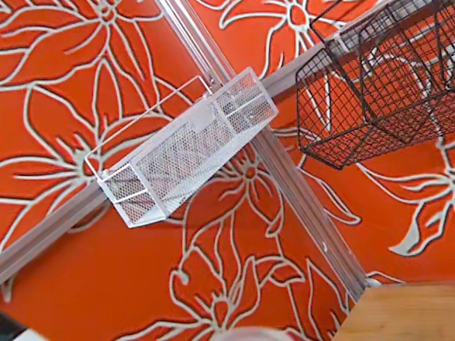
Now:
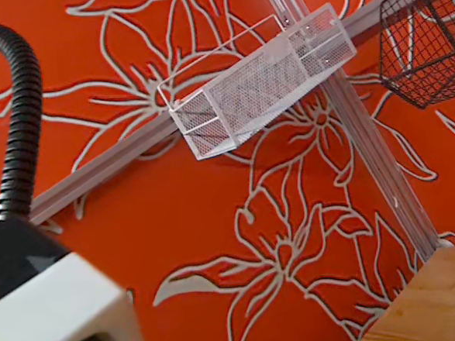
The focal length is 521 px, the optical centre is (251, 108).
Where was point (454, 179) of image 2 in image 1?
[376, 222]
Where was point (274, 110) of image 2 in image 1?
[203, 170]
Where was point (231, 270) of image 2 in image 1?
[168, 334]
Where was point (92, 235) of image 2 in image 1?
[22, 317]
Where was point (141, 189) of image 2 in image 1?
[72, 263]
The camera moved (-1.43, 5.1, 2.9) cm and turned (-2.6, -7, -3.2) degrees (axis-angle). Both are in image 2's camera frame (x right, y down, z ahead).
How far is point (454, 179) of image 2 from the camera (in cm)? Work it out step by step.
Same point in image 1: (376, 222)
Lens distortion: small, but non-square pixels can throw off triangulation
Estimated depth ≈ 83.8 cm
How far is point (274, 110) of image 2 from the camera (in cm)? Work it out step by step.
Same point in image 1: (203, 170)
Lens distortion: small, but non-square pixels can throw off triangulation
Estimated depth ≈ 70.3 cm
